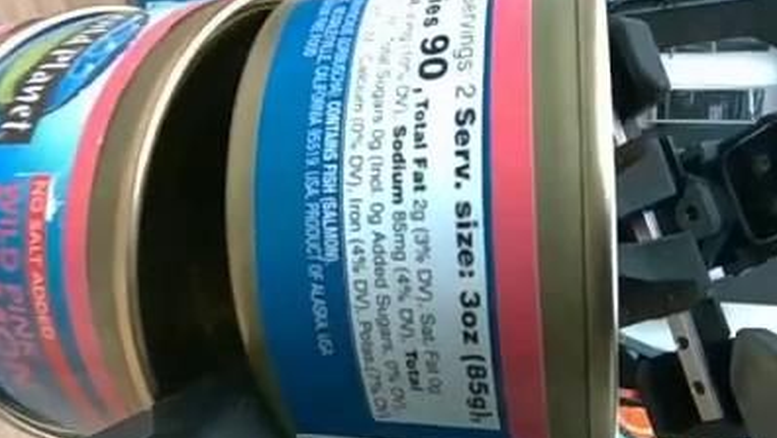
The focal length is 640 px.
Gripper fingertips to the blue-and-red labelled tin at x=12, y=195, straight line: more than 3 cm? Write 1 for yes and 0 for no.
=> 1
For the blue-and-red salmon tin at x=422, y=240, the stationary target, which direction must the blue-and-red labelled tin at x=12, y=195 be moved horizontally in the image?
=> right
